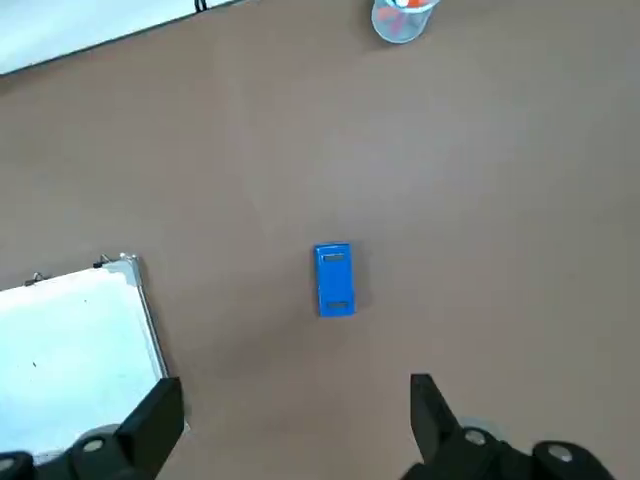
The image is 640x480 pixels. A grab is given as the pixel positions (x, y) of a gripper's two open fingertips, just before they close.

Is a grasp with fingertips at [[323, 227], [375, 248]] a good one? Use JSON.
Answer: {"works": false, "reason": "slips"}

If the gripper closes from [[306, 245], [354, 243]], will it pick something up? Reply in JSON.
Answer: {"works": false, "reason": "off_balance"}

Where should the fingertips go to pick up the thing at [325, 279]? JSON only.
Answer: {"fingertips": [[312, 280], [359, 276]]}

